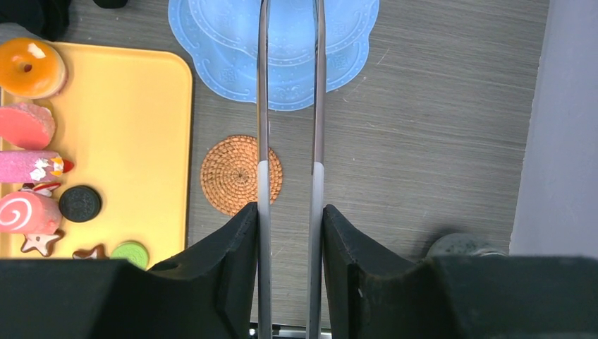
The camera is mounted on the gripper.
Which side of the pink swirl roll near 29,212 are the gripper jaws on in the image, right or left?
Answer:
right
From the green disc cookie near 130,251, in which camera directions and by how much does the pink swirl roll near 29,212 lie? Left/right, up/down, forward/back please. Use mm. Positive means right and up and forward.
Answer:
(-92, 54, -41)
In the photo, does the orange donut lie right or left of the green disc cookie?
Answer:
left
Please state whether the orange donut is down or up from the green disc cookie in the image frame.
Answer:
up
Does the gripper overshoot the orange donut with its fingertips when it advances 600 mm in its pointing direction? Write 1 for yes and 0 for no.
Answer:
1
